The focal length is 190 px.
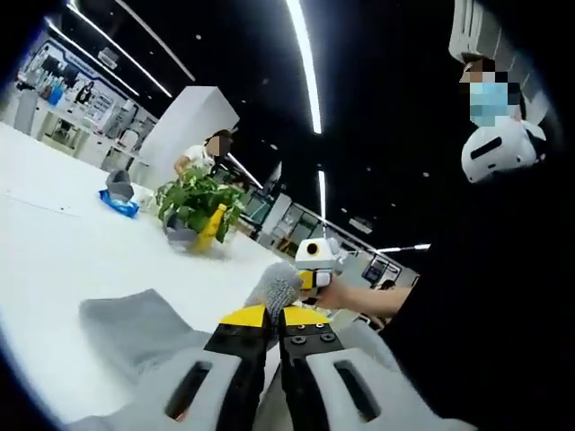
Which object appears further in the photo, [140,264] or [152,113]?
[152,113]

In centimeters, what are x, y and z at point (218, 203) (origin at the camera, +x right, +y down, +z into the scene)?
(-23.5, -5.6, 70.0)

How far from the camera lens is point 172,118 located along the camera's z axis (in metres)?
2.873

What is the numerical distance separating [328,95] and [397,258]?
4.652m

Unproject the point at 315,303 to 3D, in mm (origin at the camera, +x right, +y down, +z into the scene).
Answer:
(75, 181, 367)

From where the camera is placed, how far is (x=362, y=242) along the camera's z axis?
5.007 m

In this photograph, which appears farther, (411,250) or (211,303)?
(411,250)

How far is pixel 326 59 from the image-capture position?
160.7cm

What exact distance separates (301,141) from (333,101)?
1402mm

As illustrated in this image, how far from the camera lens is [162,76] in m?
2.989

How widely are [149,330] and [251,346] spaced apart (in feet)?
0.871

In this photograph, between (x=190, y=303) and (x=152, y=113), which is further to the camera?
(x=152, y=113)

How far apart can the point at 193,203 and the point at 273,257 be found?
1.009 m

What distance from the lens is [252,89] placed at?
8.971ft

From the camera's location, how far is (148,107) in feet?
12.835

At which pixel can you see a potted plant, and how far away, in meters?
[196, 205], 0.668 meters

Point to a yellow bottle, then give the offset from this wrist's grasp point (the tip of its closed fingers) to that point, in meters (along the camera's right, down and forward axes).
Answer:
[213, 226], offset (-0.248, -0.018, 0.557)

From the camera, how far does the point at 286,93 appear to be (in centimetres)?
255.4

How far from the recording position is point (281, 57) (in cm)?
187.2

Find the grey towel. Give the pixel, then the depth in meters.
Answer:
(135,328), 0.184 meters

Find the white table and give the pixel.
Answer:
(54, 260)
